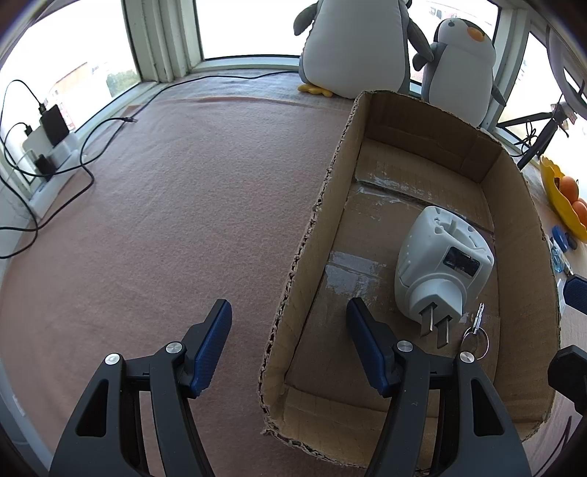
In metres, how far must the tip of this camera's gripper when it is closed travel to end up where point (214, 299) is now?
0.05

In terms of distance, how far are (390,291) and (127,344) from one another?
0.588ft

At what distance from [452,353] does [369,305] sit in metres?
0.07

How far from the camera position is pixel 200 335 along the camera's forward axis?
0.275 feet

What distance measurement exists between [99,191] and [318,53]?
344mm

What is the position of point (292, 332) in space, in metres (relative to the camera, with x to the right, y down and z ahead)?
(0.002, 0.037, 0.090)

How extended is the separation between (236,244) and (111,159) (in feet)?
0.81

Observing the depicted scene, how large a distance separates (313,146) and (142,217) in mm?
176

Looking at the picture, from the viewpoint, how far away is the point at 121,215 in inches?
6.68

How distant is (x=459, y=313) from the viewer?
8.2 centimetres

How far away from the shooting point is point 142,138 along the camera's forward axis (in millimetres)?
239

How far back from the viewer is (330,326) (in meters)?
0.12

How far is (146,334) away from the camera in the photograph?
119 millimetres

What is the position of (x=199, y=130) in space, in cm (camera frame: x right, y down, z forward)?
(-10.9, -13.8, 23.5)

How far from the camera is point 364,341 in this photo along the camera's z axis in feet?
0.29

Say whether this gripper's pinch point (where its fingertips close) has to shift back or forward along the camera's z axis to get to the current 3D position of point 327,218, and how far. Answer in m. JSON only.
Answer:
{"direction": "back", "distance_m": 0.019}

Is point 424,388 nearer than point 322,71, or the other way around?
point 424,388

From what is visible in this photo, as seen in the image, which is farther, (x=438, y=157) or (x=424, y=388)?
(x=438, y=157)

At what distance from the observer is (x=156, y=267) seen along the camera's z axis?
144 millimetres

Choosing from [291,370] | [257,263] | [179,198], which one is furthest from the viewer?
[179,198]

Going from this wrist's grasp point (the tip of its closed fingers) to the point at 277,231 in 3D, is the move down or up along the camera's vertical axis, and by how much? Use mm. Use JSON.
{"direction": "up", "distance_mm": 44}

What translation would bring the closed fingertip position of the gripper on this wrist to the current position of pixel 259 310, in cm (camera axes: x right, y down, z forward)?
(-1.7, 0.5, 0.0)

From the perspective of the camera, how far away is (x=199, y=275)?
0.14m

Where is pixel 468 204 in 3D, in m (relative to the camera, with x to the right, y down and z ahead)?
(0.176, -0.039, 0.169)

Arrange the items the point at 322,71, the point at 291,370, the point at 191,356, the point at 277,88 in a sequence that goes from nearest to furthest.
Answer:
1. the point at 191,356
2. the point at 291,370
3. the point at 322,71
4. the point at 277,88

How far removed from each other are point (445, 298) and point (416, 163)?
0.543ft
